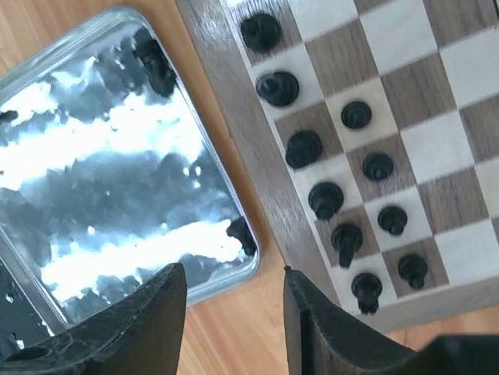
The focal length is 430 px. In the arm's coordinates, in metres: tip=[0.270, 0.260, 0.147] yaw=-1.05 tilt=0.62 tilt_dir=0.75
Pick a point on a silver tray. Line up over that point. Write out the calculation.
Silver tray: pixel (100, 198)
Spot straight below the gripper: (270, 205)
Offset right in the picture ≈ -0.121 m
Offset up in the picture ≈ -0.003 m
Picture right, in the arm's axes = (cos(yaw), sin(yaw)) = (cos(-1.05), sin(-1.05)) = (0.498, -0.867)
Picture up, in the arm's axes = (-sin(yaw), cos(yaw)) = (0.867, 0.498)
Move = offset right × picture right + offset up × picture up = -0.121 × (0.498, -0.867) + (-0.003) × (0.867, 0.498) = (-0.063, 0.103) m
New position = tip + move = (0.270, 0.260) + (-0.063, 0.103) = (0.207, 0.363) m
Distance to move = √((-0.063)² + 0.103²) = 0.121 m
Lined up already (within 0.02 m)? 0.121 ≥ 0.02, so no
